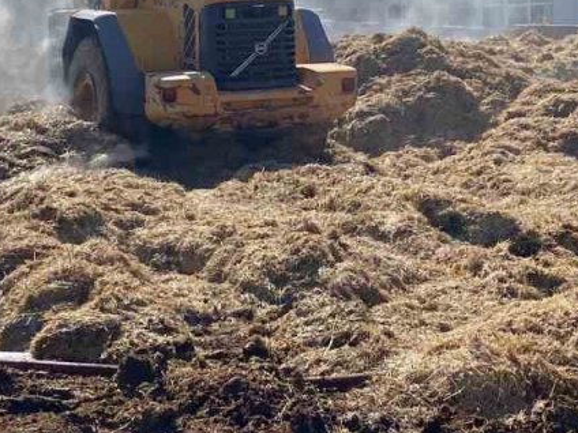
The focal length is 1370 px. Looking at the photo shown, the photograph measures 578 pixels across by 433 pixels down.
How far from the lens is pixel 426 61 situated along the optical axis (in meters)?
16.7

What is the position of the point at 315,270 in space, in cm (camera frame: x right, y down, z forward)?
(16, 33, 854)

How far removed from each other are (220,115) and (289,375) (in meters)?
6.24

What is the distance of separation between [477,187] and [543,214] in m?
2.05

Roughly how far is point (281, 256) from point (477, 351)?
2366 mm

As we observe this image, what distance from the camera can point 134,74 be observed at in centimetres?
1308

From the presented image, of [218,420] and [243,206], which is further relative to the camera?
[243,206]

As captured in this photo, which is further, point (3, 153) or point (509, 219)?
point (3, 153)

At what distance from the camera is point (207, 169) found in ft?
42.6

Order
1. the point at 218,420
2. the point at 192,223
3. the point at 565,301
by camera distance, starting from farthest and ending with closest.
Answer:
the point at 192,223
the point at 565,301
the point at 218,420

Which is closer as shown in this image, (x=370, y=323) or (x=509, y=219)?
(x=370, y=323)

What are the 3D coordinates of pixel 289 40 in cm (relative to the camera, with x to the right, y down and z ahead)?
(1, -172, 1326)

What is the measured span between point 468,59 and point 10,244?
30.8 ft

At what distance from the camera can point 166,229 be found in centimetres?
974

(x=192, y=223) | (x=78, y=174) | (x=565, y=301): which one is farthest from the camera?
(x=78, y=174)

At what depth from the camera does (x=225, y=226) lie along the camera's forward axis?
964 cm

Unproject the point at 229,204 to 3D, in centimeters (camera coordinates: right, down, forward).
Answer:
(-48, -10, 1101)

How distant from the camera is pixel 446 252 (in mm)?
9358

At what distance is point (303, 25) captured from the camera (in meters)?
14.2

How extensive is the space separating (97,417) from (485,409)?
1.74 meters

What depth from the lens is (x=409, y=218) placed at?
10033 millimetres

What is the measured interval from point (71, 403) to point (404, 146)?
8.73 m

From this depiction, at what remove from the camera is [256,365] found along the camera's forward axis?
22.6ft
